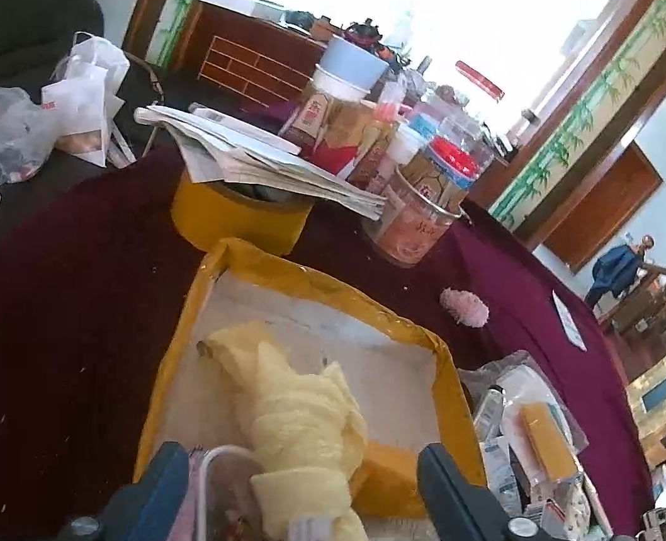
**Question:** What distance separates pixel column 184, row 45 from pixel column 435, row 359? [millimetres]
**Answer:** approx. 1374 mm

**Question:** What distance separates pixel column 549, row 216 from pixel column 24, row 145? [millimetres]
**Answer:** approx. 1585 mm

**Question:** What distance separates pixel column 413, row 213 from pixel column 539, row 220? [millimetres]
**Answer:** approx. 1206 mm

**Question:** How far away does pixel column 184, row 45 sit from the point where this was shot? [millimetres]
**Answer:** approx. 1145 mm

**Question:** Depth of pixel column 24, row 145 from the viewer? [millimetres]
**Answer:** approx. 569 mm

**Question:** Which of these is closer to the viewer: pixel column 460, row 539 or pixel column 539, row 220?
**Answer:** pixel column 460, row 539

